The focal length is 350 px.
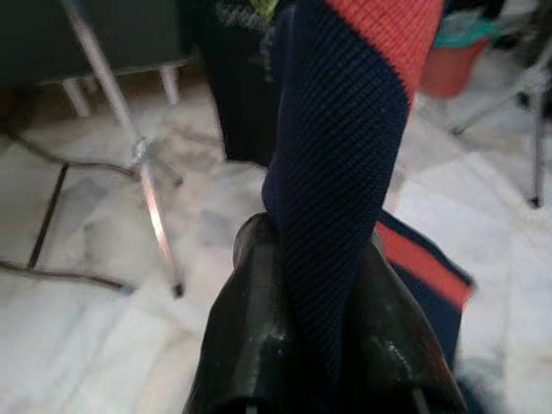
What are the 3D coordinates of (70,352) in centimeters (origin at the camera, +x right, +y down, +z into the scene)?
(-48.7, 34.0, 80.1)

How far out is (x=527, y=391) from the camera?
2.317 feet

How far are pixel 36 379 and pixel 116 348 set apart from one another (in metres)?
0.176

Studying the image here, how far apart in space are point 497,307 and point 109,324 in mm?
936

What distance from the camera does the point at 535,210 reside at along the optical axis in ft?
3.301

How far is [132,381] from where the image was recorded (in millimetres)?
756

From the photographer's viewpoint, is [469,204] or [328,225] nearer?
[328,225]

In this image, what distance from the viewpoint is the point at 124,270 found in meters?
0.939

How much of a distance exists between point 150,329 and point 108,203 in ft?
1.622

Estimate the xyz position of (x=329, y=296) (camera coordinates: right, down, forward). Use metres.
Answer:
(0.008, 0.015, 0.057)

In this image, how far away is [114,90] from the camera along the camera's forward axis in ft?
2.322

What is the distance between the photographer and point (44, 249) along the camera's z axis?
998 mm

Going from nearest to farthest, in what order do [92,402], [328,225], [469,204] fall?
[328,225]
[92,402]
[469,204]

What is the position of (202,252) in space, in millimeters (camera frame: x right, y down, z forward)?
(-216, 128, 971)

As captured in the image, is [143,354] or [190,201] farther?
[190,201]

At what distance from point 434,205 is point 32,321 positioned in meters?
1.130

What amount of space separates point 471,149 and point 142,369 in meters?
1.215

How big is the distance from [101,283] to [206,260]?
0.860 ft

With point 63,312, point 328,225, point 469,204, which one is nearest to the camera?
point 328,225

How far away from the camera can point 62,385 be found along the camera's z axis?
2.489 feet

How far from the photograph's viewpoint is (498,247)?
926 mm

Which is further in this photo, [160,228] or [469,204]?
[469,204]

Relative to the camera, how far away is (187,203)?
111.3cm
